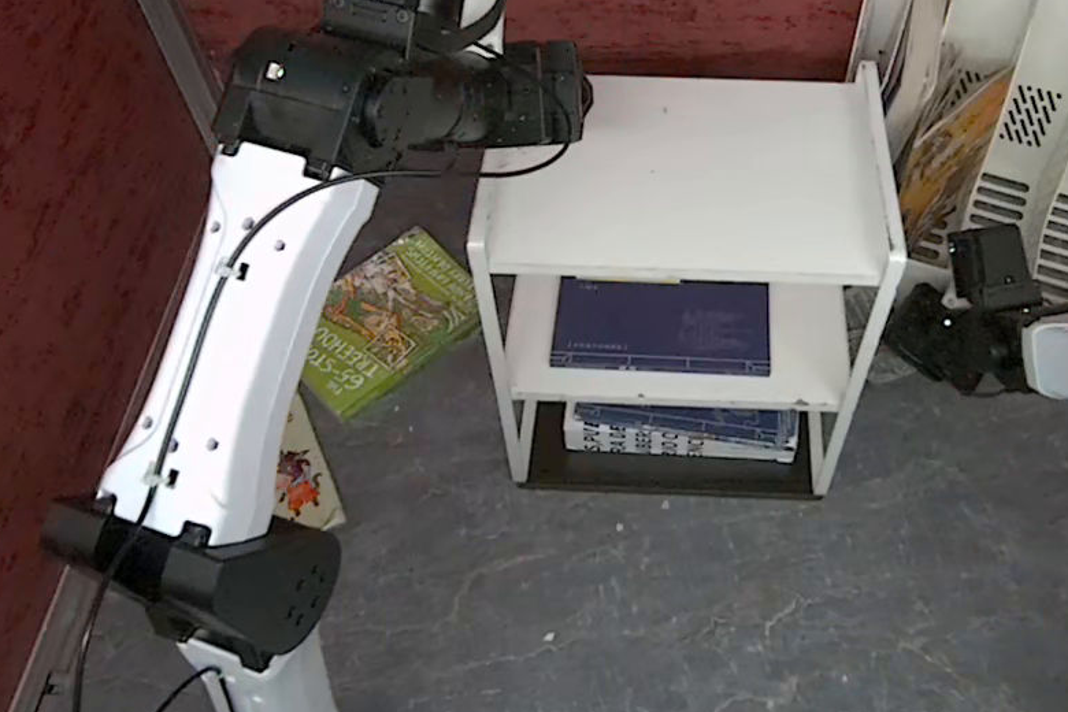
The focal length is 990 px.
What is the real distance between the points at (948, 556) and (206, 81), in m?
0.966
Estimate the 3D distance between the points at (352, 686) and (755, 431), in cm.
40.6
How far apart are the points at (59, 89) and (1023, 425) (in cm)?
98.6
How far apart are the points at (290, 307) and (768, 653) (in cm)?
57.4
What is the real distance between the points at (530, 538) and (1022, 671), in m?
0.443
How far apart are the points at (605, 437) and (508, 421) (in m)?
0.125
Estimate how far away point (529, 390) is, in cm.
81.7
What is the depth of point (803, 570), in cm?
89.9
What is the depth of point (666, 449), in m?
0.949
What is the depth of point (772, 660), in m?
0.847
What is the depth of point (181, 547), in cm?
43.6
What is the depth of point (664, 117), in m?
0.780
